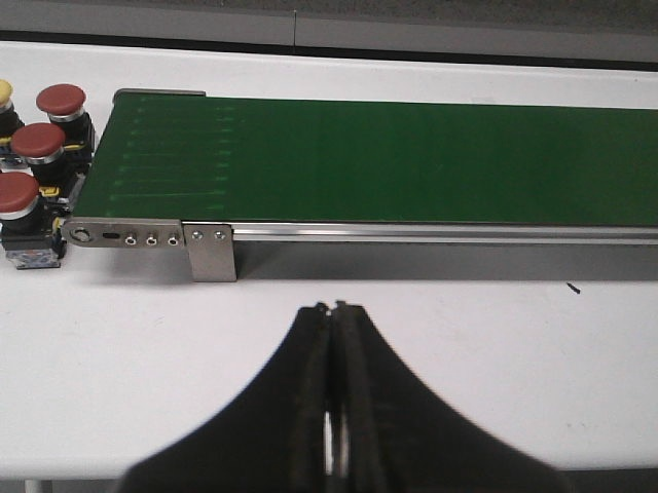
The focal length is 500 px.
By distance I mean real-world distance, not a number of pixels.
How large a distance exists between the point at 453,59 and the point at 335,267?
375 mm

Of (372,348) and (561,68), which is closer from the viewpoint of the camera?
(372,348)

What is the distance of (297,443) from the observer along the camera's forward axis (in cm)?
6.5

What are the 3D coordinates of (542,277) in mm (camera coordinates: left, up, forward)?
(-180, -46, 429)

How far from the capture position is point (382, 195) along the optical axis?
38.3 centimetres

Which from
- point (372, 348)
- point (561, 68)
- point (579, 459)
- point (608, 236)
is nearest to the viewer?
point (372, 348)

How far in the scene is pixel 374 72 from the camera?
0.620 metres

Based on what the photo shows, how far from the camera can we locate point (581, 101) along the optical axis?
60.9cm

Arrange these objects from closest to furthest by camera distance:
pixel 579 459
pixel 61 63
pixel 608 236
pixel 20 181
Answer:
pixel 579 459, pixel 20 181, pixel 608 236, pixel 61 63

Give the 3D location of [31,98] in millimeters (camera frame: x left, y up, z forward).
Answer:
(316, 133, 538)

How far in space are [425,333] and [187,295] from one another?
185mm

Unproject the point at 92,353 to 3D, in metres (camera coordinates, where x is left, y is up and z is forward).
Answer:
(0.166, -0.091, 0.356)

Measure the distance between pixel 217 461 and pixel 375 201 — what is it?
1.062 ft

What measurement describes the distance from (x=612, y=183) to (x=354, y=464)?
1.358 ft

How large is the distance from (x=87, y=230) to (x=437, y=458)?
1.101 ft

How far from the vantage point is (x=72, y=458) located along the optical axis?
31.2 cm

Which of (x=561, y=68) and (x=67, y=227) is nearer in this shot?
(x=67, y=227)

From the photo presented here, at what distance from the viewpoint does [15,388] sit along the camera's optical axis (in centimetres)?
33.6

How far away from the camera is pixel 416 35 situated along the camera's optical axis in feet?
2.064

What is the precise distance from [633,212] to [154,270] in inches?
14.81

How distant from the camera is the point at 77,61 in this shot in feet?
1.931

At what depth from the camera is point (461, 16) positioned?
2.000ft
